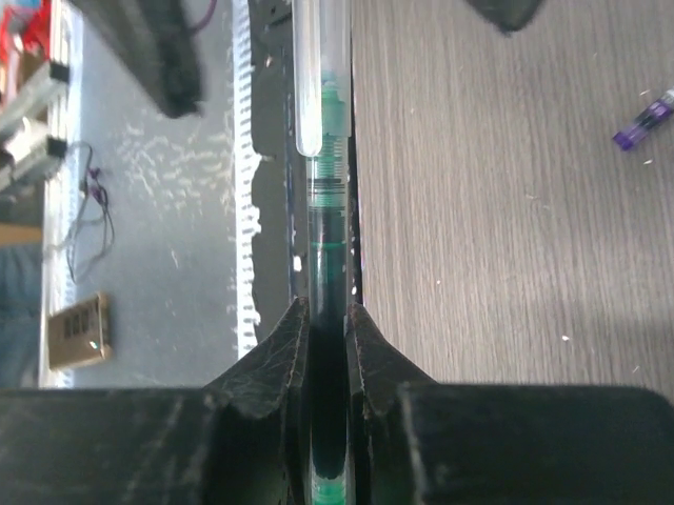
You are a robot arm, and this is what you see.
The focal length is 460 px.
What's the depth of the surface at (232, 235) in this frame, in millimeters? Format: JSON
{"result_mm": 407}
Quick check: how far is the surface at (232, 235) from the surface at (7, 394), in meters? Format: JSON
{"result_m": 0.380}
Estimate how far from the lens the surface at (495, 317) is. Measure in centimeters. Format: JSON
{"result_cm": 25.8}
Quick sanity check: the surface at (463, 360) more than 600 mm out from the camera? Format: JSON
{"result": false}
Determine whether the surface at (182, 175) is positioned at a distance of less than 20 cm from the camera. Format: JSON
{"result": false}
